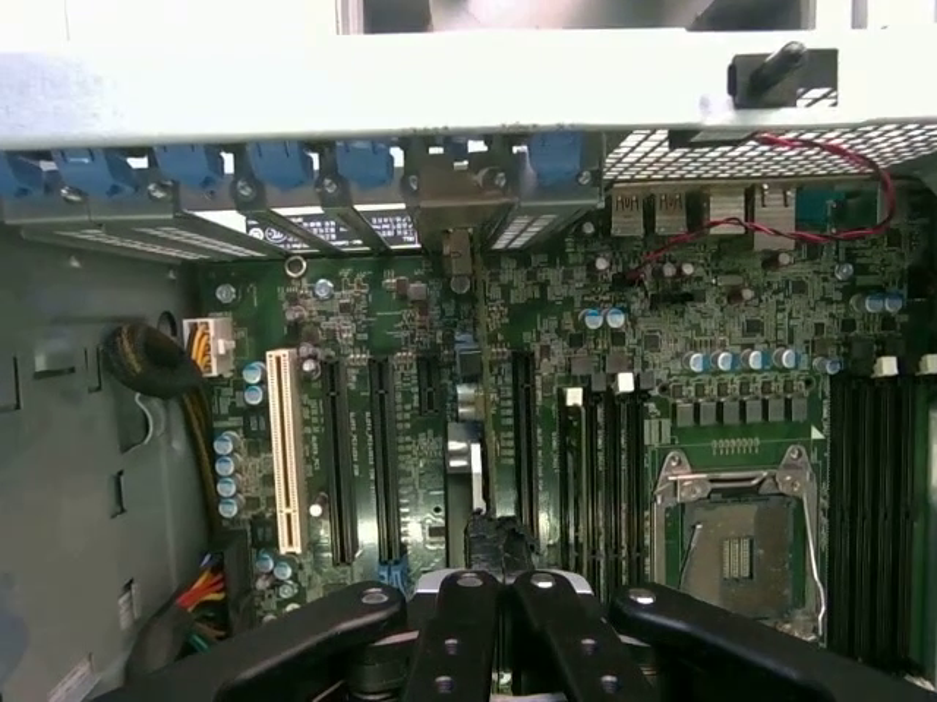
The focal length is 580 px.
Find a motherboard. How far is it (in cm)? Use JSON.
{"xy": [655, 410], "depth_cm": 25.5}
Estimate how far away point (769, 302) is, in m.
0.254
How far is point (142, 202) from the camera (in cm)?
13.6
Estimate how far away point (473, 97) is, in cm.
9.7
